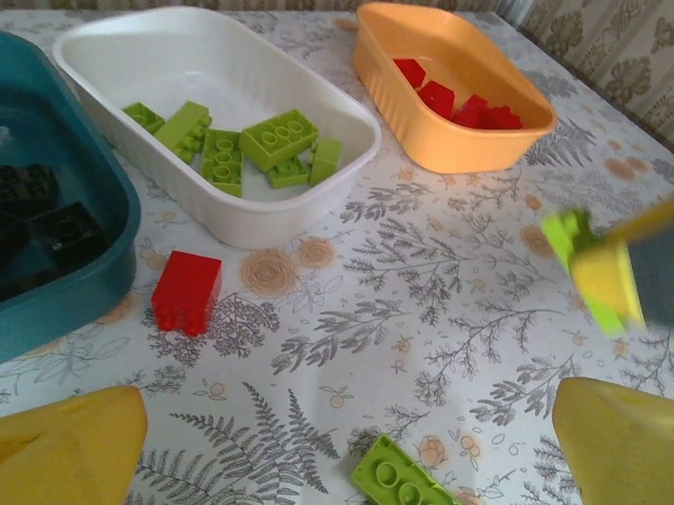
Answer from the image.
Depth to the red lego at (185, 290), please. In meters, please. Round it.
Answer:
0.24 m
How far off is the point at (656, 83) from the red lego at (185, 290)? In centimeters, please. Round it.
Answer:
73 cm
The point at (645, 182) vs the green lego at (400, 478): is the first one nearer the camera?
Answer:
no
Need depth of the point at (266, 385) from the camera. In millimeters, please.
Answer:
253 mm
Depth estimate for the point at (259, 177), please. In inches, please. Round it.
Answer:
14 in
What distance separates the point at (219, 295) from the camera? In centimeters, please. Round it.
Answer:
28 cm
